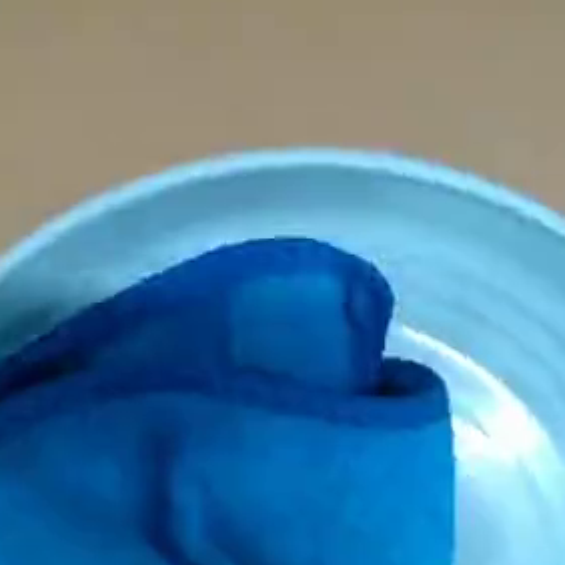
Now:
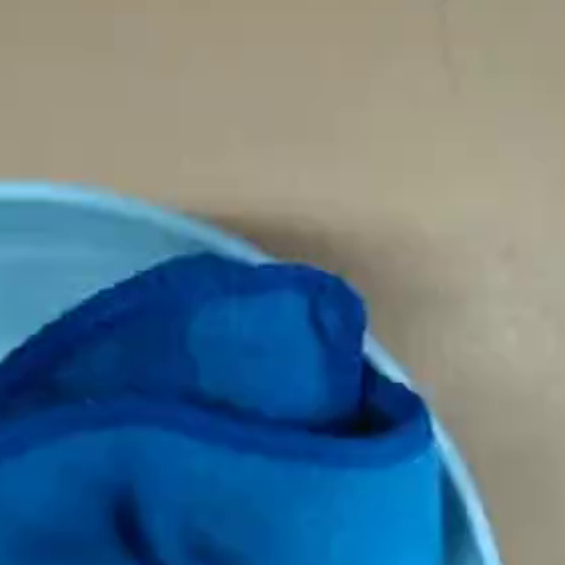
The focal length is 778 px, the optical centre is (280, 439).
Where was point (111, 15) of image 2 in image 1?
[362, 8]
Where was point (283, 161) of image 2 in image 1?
[526, 140]
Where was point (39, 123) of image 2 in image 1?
[292, 110]
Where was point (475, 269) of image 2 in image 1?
out of view
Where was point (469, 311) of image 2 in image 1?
out of view
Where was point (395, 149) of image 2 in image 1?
out of view
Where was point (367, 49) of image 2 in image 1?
out of view
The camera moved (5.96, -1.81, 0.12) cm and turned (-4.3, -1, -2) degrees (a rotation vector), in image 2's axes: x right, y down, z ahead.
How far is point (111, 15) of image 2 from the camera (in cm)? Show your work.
Same point in image 1: (362, 8)
Lens distortion: small
With the camera's turn undone = (362, 8) rotated by (4.3, 1, 2) degrees = (397, -69)
Parallax in x = 397 − 111 = 286 px
Pixels from centre = 397 − 280 = 117 px
Depth = (focal length × move right − pixels from centre × move ahead) ÷ parallax = (778 × 5.96 − 117 × 0.12) ÷ 286 = (4636.88 − 14.04) ÷ 286 = 4622.84 ÷ 286 = 16.2 cm
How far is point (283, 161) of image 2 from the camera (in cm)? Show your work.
Same point in image 1: (526, 140)
Lens distortion: small
With the camera's turn undone = (526, 140) rotated by (4.3, 1, 2) degrees = (561, 78)
Parallax in x = 561 − 283 = 278 px
Pixels from centre = 561 − 280 = 281 px
Depth = (focal length × move right − pixels from centre × move ahead) ÷ parallax = (778 × 5.96 − 281 × 0.12) ÷ 278 = (4636.88 − 33.72) ÷ 278 = 4603.16 ÷ 278 = 16.6 cm
